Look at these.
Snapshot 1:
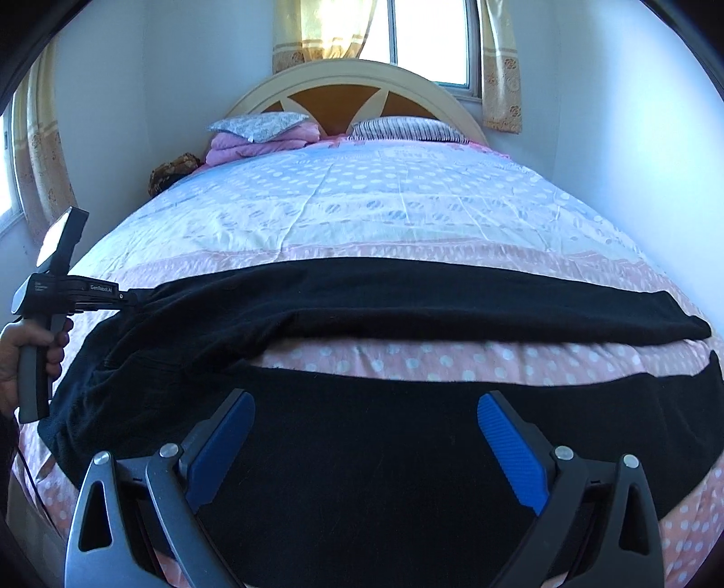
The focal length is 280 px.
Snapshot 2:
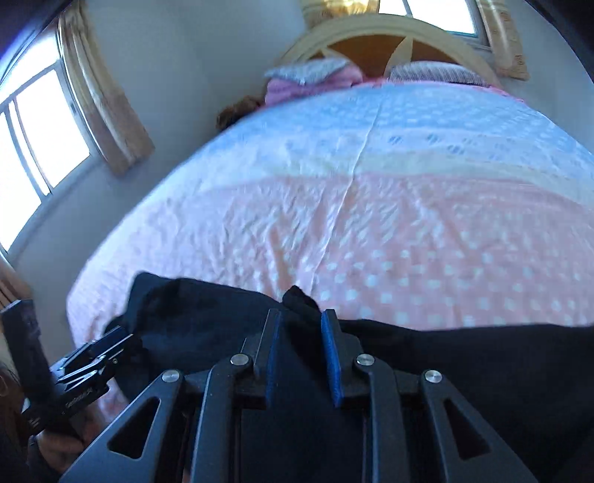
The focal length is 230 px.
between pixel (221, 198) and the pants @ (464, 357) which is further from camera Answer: Pixel (221, 198).
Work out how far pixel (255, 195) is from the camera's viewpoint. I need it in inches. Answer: Around 13.3 in.
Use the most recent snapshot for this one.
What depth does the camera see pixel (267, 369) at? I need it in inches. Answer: Around 2.9 in.
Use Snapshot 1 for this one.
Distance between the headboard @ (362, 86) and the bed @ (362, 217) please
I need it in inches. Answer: Around 56.1 in.
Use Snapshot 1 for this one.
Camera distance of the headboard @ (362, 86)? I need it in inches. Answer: Around 48.9 in.
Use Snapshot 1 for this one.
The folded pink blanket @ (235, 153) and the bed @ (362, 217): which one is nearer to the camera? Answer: The bed.
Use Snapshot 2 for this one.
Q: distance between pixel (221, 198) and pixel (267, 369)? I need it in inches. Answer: Around 14.0 in.
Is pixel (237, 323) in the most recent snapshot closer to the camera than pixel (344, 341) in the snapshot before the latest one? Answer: Yes.
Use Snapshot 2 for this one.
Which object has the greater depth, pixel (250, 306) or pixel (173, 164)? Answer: Pixel (173, 164).
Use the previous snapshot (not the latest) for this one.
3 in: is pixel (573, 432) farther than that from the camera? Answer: Yes.
